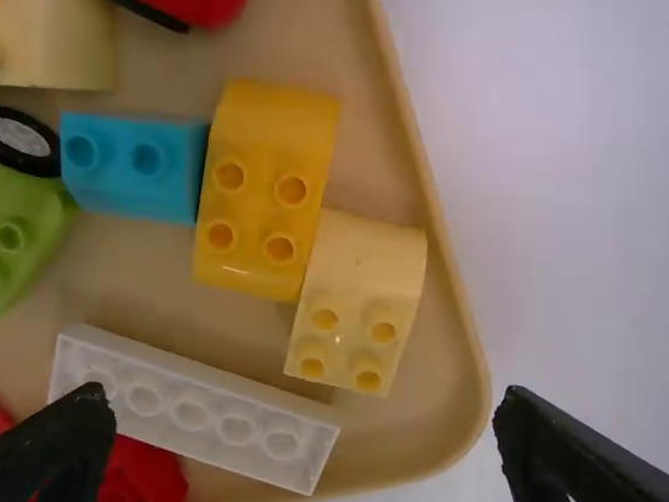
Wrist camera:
Is the gripper's left side, from the camera's view, the side facing the black-rimmed wheel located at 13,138? Yes
In a horizontally mirrored copy of this shot, the pale yellow curved block located at 367,267 sits on which side of the black-rimmed wheel, left or right? Left
